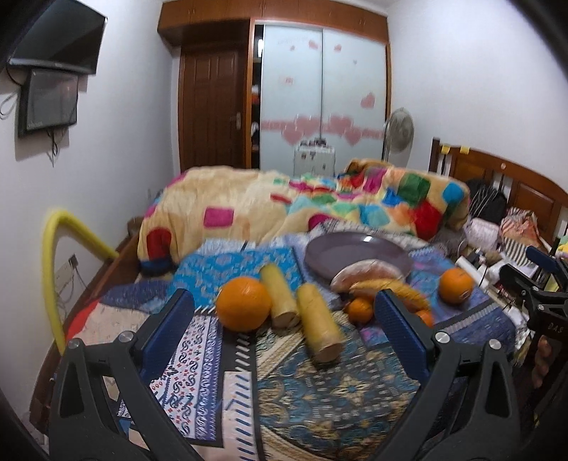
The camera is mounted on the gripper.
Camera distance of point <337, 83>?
Roughly 1.84 m.

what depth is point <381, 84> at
It's 1.86 m away.

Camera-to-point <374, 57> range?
1.71 m from the camera.

